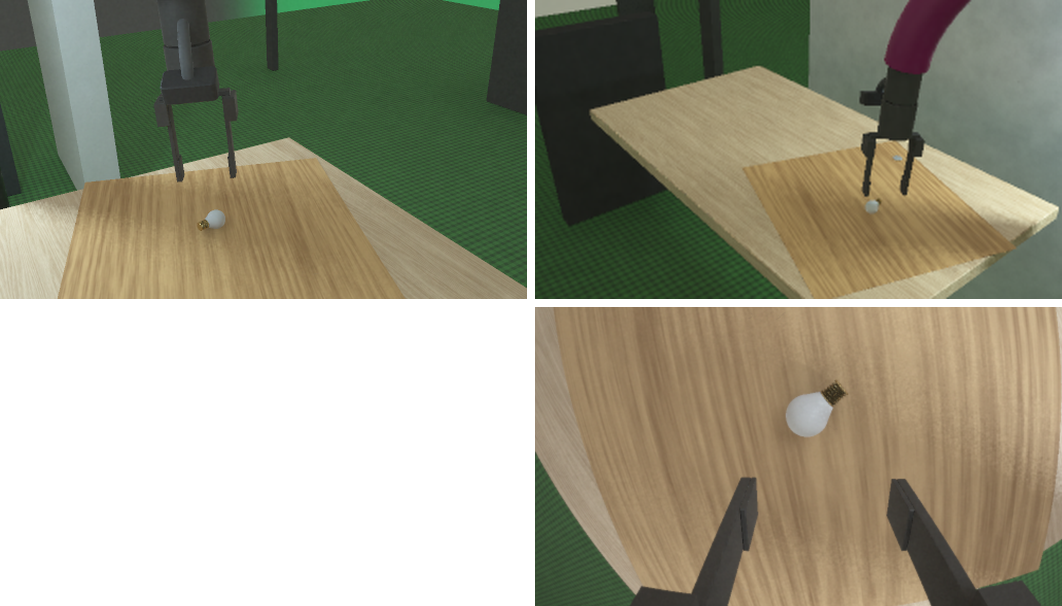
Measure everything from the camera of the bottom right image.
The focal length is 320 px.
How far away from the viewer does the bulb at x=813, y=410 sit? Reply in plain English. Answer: The camera sees the bulb at x=813, y=410 at a depth of 0.179 m.
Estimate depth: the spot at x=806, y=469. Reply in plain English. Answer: The spot at x=806, y=469 appears at a camera distance of 0.216 m.
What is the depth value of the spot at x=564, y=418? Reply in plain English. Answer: The spot at x=564, y=418 appears at a camera distance of 0.221 m.
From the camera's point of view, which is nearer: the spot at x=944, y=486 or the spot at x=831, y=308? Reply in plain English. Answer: The nearer to the camera, of the spot at x=944, y=486 and the spot at x=831, y=308, is the spot at x=831, y=308.
